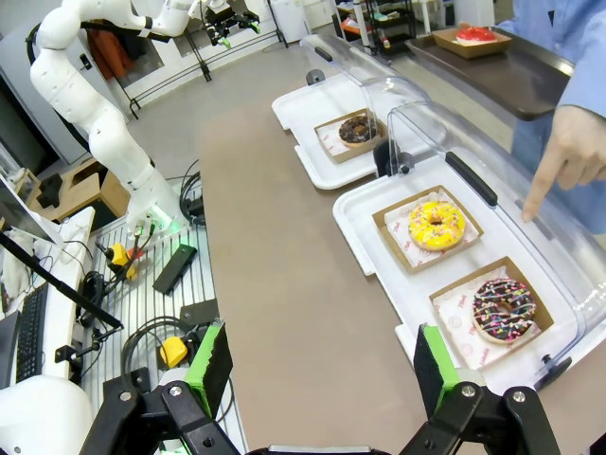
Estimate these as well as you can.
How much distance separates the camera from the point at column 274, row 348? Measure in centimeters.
51.3 centimeters.
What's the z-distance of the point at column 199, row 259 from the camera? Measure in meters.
0.891 meters.
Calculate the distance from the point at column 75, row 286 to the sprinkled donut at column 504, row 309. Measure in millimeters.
1090 millimeters.
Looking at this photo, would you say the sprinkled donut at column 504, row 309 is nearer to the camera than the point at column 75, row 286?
Yes.
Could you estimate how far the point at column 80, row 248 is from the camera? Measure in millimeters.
1000 millimeters.
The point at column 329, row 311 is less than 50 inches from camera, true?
Yes.
